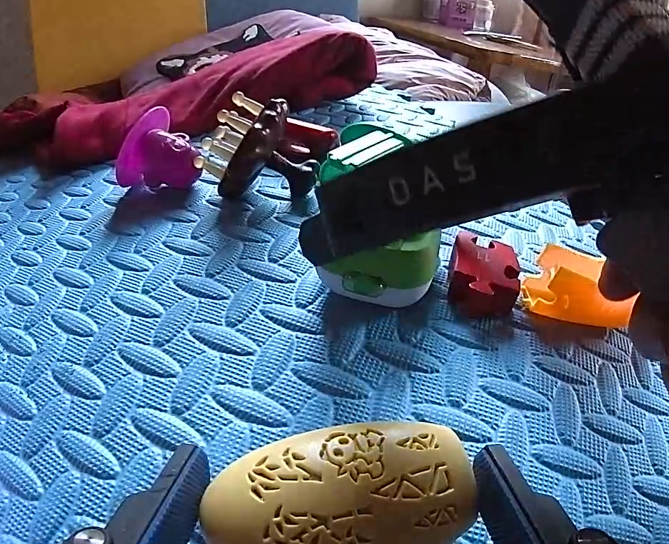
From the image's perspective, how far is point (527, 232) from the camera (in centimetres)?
25.5

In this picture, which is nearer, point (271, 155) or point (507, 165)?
point (507, 165)

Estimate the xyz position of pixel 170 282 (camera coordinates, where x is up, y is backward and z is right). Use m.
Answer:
(-0.003, -0.197, -0.077)

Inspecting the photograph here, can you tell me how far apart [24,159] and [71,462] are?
33.3cm

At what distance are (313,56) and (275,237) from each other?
21.9 centimetres

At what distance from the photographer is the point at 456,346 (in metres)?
0.18

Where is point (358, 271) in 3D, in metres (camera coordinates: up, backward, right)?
(0.000, -0.172, 0.009)

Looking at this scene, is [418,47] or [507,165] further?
[418,47]

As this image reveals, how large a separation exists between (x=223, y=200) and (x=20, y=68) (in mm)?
825

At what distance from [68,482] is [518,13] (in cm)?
182.6

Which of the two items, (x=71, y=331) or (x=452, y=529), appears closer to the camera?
(x=452, y=529)

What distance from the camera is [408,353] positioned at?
0.17 metres

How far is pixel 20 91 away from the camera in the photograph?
2.279 feet

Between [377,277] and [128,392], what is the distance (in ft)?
0.34

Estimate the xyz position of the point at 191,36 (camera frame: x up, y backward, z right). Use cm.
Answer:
(51.8, -81.7, -30.3)

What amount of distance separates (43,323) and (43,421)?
0.187ft

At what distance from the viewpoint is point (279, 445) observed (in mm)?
106

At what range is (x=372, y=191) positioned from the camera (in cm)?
10.4

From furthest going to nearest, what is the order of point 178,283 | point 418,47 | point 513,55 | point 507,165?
point 513,55, point 418,47, point 178,283, point 507,165

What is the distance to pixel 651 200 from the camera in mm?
71

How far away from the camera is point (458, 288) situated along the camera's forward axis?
19.0cm

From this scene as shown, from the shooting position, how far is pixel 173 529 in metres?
0.08

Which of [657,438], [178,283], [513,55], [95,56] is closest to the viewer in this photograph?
[657,438]
